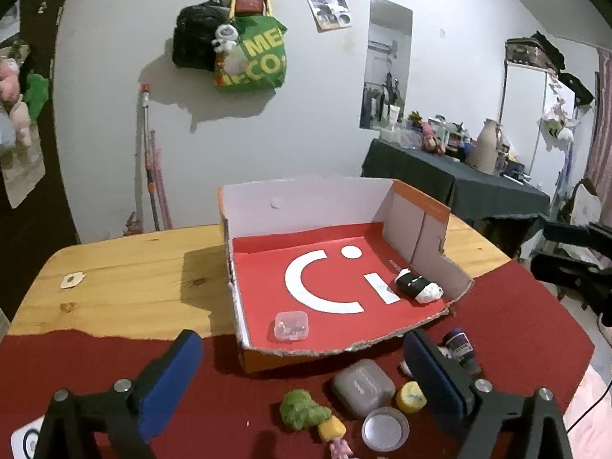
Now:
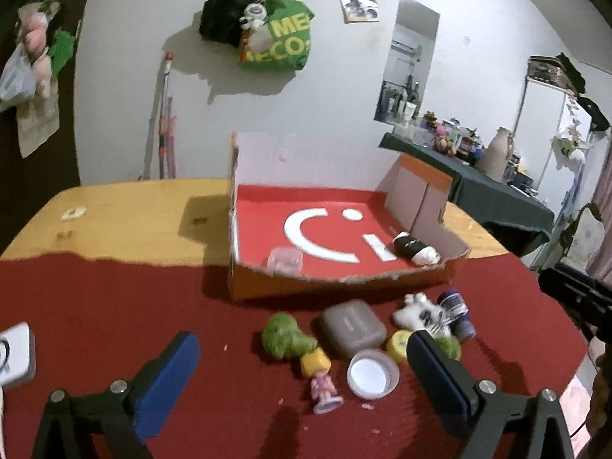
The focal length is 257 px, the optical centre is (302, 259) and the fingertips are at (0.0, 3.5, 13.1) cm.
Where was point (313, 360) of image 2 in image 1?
[329, 429]
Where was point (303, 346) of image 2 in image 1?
[319, 417]
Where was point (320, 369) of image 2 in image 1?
[336, 435]
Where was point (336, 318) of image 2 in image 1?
[347, 382]
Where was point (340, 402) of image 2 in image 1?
out of view
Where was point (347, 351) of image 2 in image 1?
[359, 413]
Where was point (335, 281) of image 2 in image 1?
[343, 352]
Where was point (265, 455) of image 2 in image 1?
out of view
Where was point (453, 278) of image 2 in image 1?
[458, 310]
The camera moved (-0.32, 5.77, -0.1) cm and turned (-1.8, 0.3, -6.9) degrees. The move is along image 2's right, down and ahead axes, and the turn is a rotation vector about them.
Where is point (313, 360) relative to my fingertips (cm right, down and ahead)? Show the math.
In image 1: (329, 429)
Lens distortion: too large to triangulate
Depth by eye ≈ 17.8 cm
Right of the camera ≈ 0.8 cm
Down from the camera ≈ 7.4 cm
Offset = (right, down, depth) - fingertips = (0.8, 7.4, 17.8) - (0.0, 3.5, 13.1) = (0.8, 3.9, 4.7) cm
If I closed now, would that point be between the fingertips? no
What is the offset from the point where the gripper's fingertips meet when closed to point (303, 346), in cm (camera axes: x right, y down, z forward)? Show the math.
In image 1: (319, 417)
Lens distortion: too large to triangulate
Depth by eye ≈ 18.2 cm
Right of the camera ≈ 0.1 cm
Down from the camera ≈ 6.4 cm
Offset = (right, down, depth) - fingertips = (0.1, 6.4, 18.2) - (0.0, 3.5, 13.1) = (0.1, 2.9, 5.1) cm
If I closed now, would that point be between the fingertips? no
